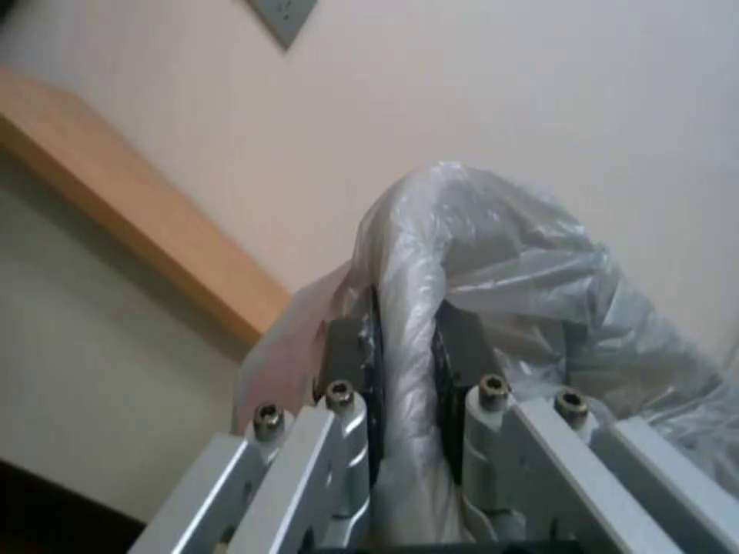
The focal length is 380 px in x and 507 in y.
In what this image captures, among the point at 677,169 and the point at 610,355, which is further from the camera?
the point at 677,169

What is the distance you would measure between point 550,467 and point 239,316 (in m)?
0.292

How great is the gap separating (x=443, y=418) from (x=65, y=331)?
303mm

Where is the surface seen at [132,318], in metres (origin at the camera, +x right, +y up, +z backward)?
(-0.189, -0.022, -0.297)

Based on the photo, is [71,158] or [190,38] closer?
[71,158]

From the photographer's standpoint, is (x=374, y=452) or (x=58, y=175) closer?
(x=374, y=452)

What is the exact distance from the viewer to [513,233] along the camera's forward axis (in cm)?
17.0

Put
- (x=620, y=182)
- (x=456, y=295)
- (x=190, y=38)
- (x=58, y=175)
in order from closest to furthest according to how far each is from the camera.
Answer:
(x=456, y=295) < (x=58, y=175) < (x=190, y=38) < (x=620, y=182)

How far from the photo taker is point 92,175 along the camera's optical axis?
0.933ft

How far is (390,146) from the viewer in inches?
26.78

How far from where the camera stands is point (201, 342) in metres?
0.324

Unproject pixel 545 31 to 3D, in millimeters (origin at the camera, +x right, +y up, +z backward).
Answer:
(300, 321, -631)

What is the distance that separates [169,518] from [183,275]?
0.256m

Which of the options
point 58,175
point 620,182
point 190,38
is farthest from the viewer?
point 620,182

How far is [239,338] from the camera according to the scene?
338 millimetres

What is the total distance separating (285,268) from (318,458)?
602 mm

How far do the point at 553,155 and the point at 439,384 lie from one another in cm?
65.2

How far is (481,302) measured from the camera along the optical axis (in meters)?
0.171

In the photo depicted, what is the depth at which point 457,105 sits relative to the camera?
655mm

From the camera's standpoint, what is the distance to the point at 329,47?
2.009ft

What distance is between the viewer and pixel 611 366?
0.181 meters

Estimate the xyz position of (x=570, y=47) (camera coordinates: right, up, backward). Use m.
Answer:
(0.348, 0.305, -0.640)

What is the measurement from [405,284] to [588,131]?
67.7 cm
